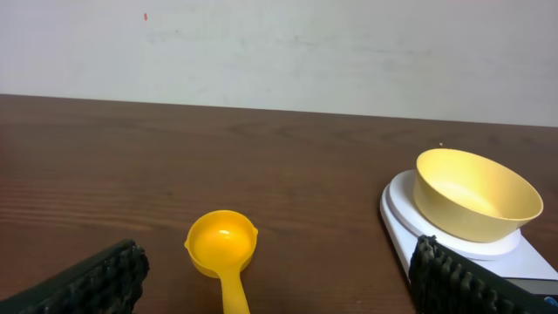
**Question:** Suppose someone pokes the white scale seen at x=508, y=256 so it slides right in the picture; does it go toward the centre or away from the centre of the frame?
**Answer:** away from the centre

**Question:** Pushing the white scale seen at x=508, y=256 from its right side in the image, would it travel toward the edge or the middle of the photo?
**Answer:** the middle

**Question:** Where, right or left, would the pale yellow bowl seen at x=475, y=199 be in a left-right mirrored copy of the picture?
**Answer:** left

